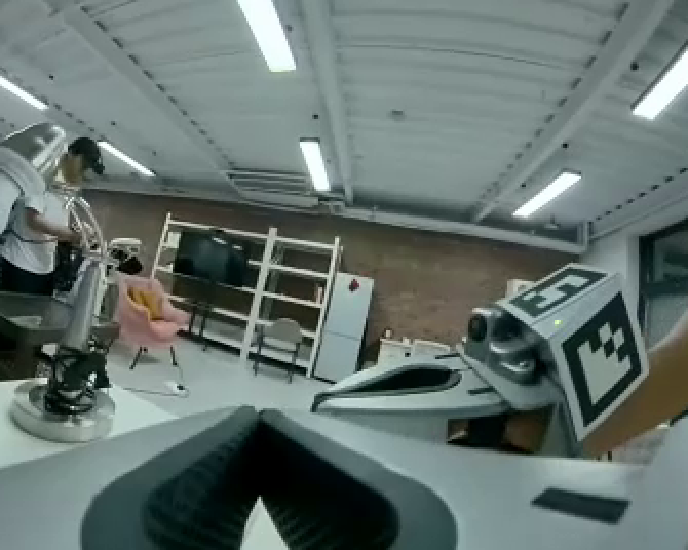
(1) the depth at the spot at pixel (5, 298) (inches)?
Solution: ~36.8 in
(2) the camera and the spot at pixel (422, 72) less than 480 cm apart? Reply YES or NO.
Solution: YES
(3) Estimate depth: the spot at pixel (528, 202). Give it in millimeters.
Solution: ~3454 mm
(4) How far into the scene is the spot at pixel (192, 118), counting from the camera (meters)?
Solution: ~3.178 m
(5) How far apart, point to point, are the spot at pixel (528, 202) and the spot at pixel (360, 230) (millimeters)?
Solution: ~2402 mm
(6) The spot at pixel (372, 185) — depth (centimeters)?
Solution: ~459.0 cm
